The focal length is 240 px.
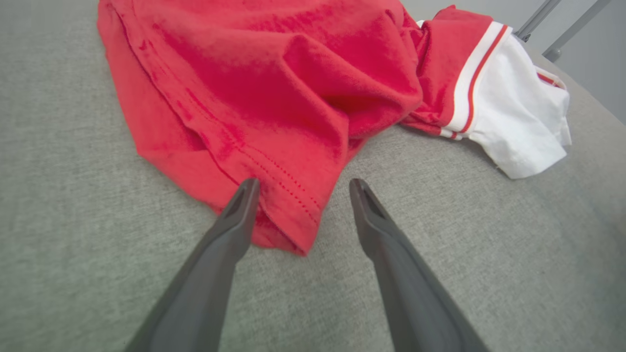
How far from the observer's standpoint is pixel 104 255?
0.290ft

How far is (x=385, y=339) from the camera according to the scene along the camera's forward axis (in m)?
0.098

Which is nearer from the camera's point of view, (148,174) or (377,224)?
(377,224)

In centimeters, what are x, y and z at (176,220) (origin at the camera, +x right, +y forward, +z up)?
(-5.8, 10.1, -2.1)

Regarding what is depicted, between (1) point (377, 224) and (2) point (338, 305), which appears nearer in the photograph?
(1) point (377, 224)

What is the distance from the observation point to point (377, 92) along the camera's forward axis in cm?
10.4

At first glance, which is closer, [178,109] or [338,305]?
[338,305]

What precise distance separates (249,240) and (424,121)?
0.443 feet

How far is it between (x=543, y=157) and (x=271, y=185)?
190 mm

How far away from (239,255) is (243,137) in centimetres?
6.0

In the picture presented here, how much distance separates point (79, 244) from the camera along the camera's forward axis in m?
0.088

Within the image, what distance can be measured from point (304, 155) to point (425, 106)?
101mm

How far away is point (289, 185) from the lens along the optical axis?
0.102 metres

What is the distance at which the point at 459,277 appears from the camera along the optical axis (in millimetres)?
120

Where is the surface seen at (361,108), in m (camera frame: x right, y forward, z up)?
(0.023, 0.113, 0.029)

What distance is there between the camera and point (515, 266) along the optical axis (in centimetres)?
13.2

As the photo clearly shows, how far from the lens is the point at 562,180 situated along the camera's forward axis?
18.7 centimetres

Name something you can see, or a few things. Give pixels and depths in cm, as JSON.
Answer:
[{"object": "garment", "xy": [254, 88], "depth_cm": 11.1}]
